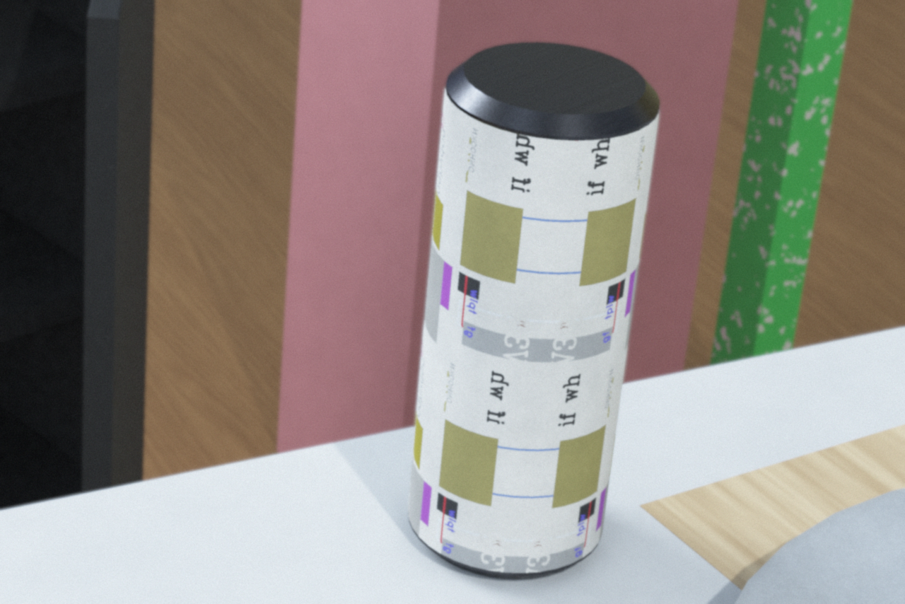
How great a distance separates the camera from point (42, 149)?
1457 mm

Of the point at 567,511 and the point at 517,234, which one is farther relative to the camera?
the point at 567,511

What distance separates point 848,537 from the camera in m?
0.62

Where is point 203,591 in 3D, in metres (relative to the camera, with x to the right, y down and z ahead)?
(-0.064, 0.074, 0.606)

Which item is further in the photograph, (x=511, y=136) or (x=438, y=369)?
(x=438, y=369)

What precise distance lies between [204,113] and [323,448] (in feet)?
7.08

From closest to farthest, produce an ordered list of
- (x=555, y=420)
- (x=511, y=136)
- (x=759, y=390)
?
(x=511, y=136) → (x=555, y=420) → (x=759, y=390)

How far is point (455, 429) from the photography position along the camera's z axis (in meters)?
0.60

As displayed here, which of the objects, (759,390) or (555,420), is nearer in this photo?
(555,420)

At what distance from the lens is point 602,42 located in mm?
1815

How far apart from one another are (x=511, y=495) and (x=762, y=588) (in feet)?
0.22

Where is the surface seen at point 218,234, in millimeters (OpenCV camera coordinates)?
(-251, -72, 2524)

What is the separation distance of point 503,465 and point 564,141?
91mm

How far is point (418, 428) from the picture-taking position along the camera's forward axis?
2.032ft

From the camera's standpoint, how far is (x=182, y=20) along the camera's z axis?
10.003 feet

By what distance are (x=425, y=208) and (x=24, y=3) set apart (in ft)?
1.52

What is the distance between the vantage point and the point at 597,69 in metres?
0.59

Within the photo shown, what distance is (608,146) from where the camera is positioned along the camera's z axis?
56.2 cm

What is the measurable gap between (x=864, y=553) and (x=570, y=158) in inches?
5.52

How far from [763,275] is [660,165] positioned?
0.19 metres

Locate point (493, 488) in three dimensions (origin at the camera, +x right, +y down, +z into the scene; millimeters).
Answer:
(11, 48, 605)

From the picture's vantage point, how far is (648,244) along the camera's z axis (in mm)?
1933

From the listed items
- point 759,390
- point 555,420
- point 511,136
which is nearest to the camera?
point 511,136
